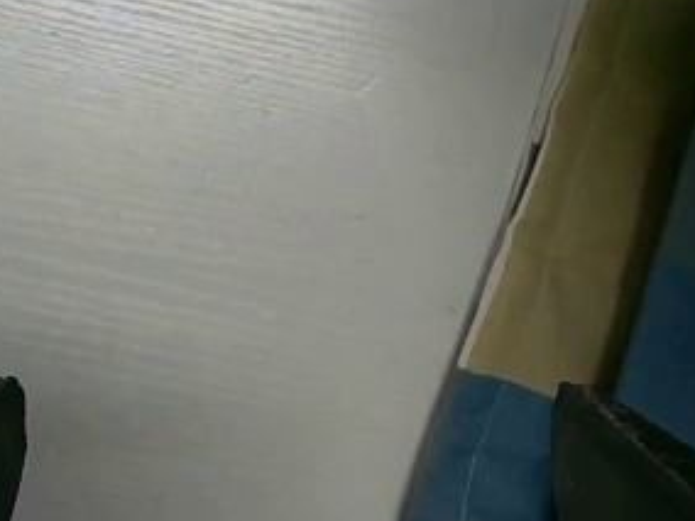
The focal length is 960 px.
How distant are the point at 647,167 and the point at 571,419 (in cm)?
24.7

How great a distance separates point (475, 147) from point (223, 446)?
13.5 cm

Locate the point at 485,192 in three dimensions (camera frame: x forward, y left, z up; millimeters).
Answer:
(343, -49, 24)

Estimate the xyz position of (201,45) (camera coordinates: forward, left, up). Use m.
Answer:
(0.302, 0.046, 0.067)

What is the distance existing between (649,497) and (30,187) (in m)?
0.231

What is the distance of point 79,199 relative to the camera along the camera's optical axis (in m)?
0.295

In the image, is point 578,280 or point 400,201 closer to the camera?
point 400,201

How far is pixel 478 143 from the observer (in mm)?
340

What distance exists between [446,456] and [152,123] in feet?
0.516

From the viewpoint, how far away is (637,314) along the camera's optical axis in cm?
36.5

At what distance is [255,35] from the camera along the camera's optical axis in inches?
12.11

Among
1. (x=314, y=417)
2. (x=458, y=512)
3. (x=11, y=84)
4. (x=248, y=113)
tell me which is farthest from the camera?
(x=458, y=512)

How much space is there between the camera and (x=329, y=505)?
0.338m

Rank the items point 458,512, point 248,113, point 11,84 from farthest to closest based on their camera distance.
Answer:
point 458,512 > point 248,113 > point 11,84

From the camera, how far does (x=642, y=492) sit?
10.7cm

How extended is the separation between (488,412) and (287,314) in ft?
0.283

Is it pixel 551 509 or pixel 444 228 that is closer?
pixel 444 228

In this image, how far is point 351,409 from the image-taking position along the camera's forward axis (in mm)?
336

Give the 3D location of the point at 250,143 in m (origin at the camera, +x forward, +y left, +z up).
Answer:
(0.312, 0.031, 0.038)

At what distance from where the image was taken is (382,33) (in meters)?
0.322

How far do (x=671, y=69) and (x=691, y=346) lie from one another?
4.13 inches

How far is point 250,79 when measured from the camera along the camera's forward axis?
0.309m

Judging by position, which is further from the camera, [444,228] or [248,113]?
[444,228]
